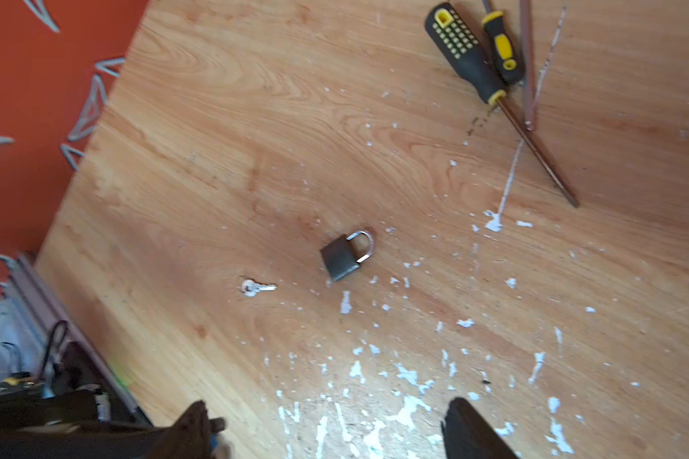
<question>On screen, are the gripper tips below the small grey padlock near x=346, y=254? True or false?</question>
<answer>True.</answer>
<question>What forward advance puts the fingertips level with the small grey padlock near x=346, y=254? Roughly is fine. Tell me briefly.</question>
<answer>Close to 201 mm.</answer>
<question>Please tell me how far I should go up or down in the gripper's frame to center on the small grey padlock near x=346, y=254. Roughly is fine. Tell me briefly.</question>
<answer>It's 75 mm down.</answer>
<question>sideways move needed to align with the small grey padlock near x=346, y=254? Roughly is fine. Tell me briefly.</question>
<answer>Roughly 18 mm right.</answer>
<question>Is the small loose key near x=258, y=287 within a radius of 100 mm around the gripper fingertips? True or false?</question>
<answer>False</answer>
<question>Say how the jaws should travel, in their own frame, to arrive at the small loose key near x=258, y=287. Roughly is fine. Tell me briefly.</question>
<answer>Go 70 mm left, 129 mm down and 227 mm forward.</answer>
